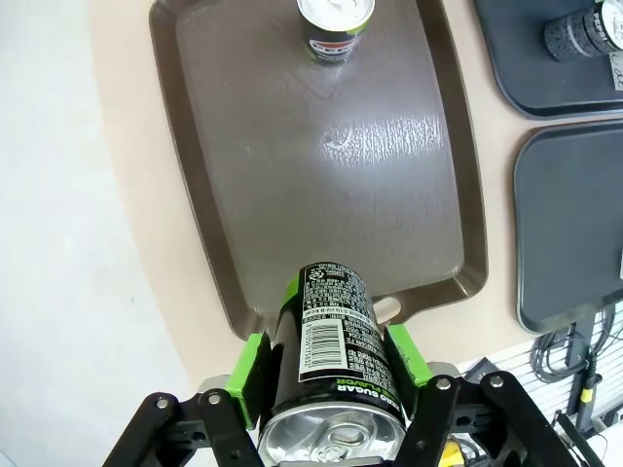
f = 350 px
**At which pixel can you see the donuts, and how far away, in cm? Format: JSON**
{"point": null, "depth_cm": null}

**Need the farther of the held drink can near <336, 326> and the spot at <457, 58> from the camera. Format: JSON**
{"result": "spot at <457, 58>"}

